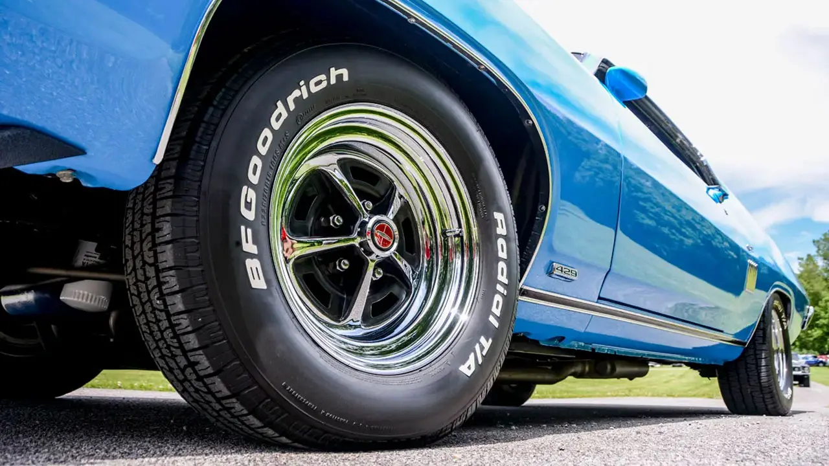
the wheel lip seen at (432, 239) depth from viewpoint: 1.52 metres.
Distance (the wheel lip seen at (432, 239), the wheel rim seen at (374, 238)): 0.13 metres.
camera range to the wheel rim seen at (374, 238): 1.43 metres.
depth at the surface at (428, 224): 1.52 metres.
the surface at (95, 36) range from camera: 1.01 metres.
